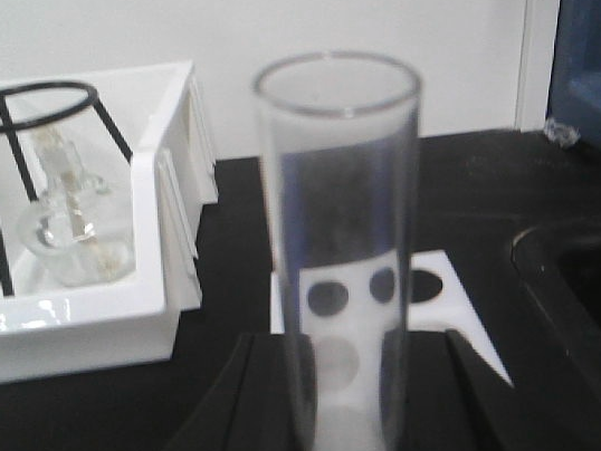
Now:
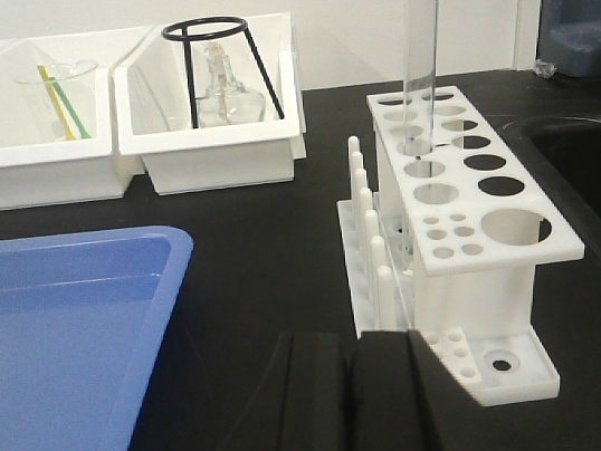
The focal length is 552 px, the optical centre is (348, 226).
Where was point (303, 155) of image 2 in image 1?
[195, 304]
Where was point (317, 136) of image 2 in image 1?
[231, 252]
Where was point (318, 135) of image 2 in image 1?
[233, 249]
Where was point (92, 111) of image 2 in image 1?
out of view
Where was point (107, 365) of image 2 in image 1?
out of view
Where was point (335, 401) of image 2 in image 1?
on the gripper
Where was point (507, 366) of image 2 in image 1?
out of view
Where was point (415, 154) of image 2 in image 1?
out of view
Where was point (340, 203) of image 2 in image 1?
hidden
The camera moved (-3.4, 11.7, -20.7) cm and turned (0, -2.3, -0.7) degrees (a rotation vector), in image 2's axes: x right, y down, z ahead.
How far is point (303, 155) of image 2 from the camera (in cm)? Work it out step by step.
Match in image 1: (195, 304)
Lens distortion: small
With the camera's turn undone = (195, 304) rotated by (0, 2.3, 0.7) degrees = (218, 301)
Shift in y = 301 − 155 = 146 px
Pixels from centre = 301 − 226 = 75 px
Depth = (focal length × move down − pixels from centre × move ahead) / shift = (552 × 11.7 − 75 × (-20.7)) / 146 = (6458.4 − (-1552.5)) / 146 = 8010.9 / 146 = 54.9 cm
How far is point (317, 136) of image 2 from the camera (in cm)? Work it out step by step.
Match in image 1: (231, 252)
Lens distortion: small
With the camera's turn undone = (231, 252) rotated by (0, 2.3, 0.7) degrees = (254, 251)
Shift in y = 251 − 136 = 115 px
Pixels from centre = 251 − 226 = 25 px
Depth = (focal length × move down − pixels from centre × move ahead) / shift = (552 × 11.7 − 25 × (-20.7)) / 115 = (6458.4 − (-517.5)) / 115 = 6975.9 / 115 = 60.7 cm
